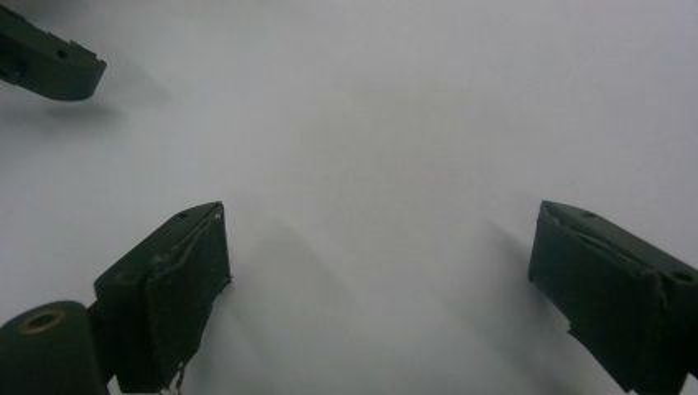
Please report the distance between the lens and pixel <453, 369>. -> Roughly 9.0 cm.
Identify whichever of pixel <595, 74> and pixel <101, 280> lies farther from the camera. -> Pixel <595, 74>.
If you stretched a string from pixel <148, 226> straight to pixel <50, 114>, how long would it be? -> Roughly 6.8 cm.
